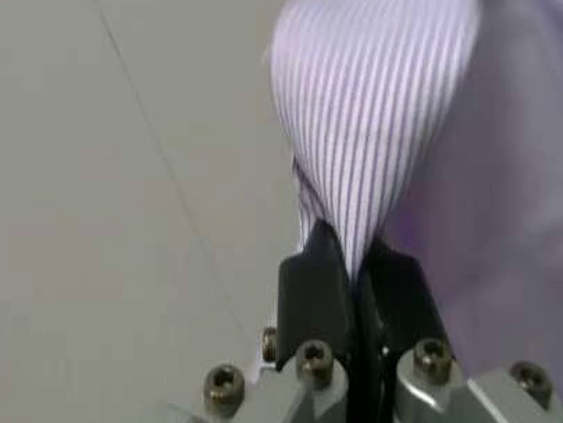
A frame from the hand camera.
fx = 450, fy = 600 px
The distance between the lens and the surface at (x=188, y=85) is 48.8 centimetres.
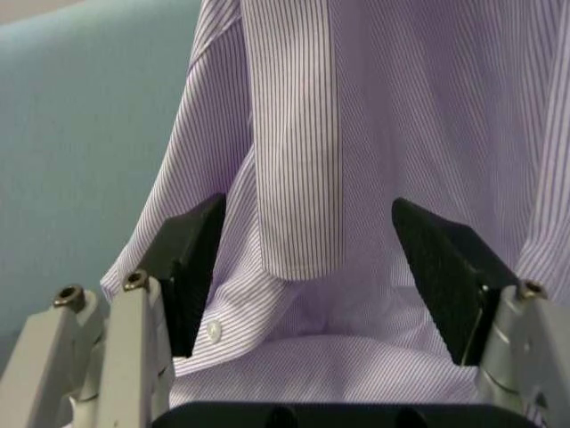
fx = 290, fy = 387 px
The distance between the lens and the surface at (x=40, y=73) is 45.1 centimetres.
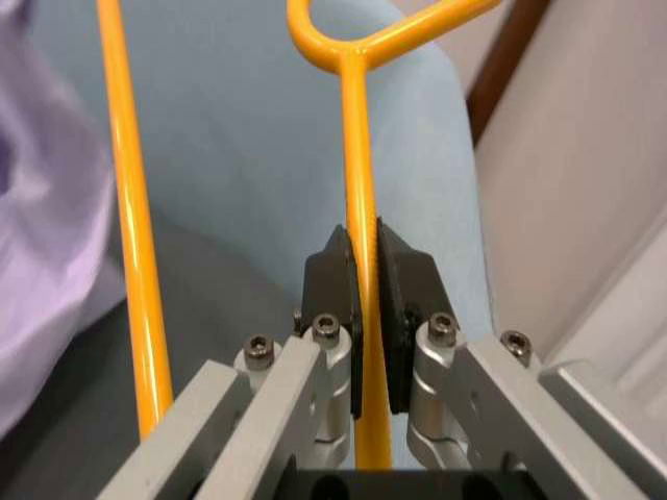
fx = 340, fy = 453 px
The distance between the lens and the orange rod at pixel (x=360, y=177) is 13.6 centimetres.
